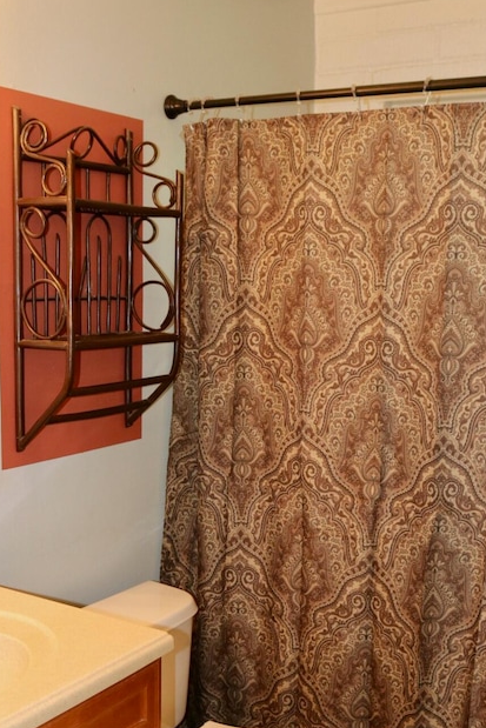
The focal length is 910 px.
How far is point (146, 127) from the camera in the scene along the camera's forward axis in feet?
7.65

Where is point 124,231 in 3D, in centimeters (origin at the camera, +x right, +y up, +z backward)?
(-30, 33, -226)

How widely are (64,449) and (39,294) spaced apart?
1.23ft

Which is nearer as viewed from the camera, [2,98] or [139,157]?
[2,98]

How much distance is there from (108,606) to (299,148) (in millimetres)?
1226

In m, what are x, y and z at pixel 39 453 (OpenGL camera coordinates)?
(-0.46, -0.20, -2.02)

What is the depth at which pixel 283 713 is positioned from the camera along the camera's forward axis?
243 cm

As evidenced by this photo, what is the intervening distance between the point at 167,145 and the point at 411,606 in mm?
1348

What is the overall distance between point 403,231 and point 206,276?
21.4 inches

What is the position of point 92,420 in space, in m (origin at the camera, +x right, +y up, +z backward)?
(-0.37, -0.14, -2.20)

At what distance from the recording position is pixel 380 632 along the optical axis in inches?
90.6

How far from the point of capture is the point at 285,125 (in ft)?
7.69

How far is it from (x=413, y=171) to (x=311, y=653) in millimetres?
1263

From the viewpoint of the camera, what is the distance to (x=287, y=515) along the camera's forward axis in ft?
7.87

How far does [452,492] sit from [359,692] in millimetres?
599

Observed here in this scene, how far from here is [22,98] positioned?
6.27ft

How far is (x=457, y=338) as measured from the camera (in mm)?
2185

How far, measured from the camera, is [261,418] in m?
2.41

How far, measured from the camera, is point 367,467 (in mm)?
2285

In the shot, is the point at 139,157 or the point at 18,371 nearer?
the point at 18,371

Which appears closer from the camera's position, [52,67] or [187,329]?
[52,67]
